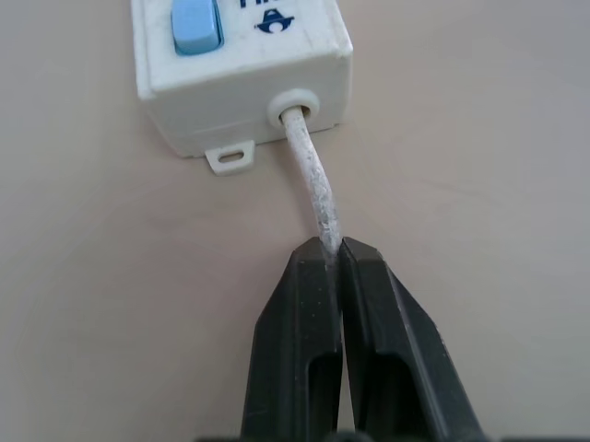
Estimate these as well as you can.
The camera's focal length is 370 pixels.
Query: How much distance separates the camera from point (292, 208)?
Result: 112 millimeters.
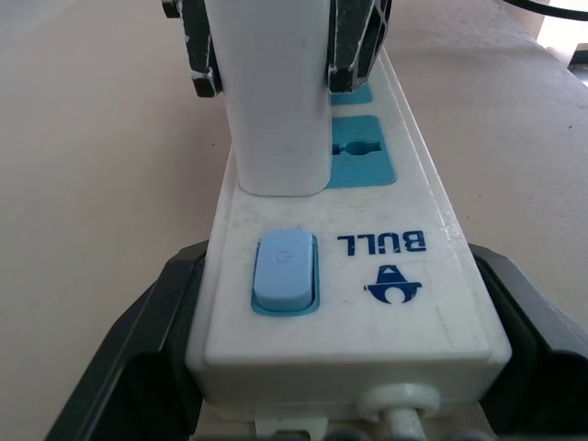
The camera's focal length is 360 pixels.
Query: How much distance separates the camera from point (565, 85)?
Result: 172 millimeters.
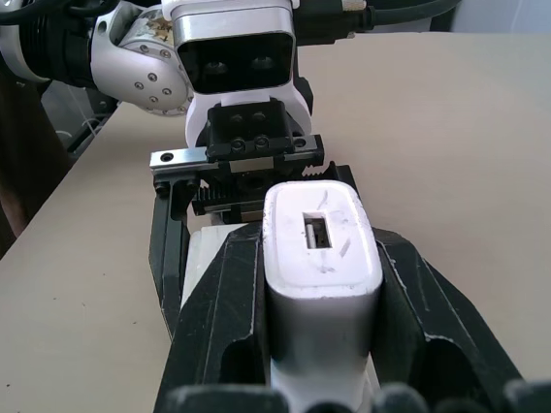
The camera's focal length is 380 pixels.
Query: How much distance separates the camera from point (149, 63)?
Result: 244 millimeters.
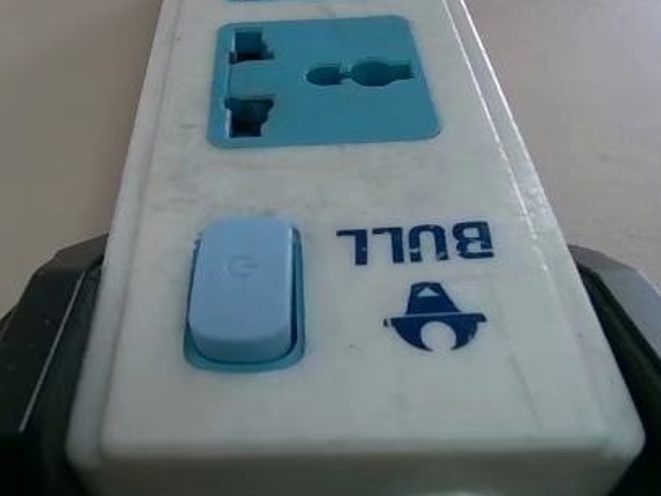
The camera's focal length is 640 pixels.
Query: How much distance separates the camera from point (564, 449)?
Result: 62 millimeters.
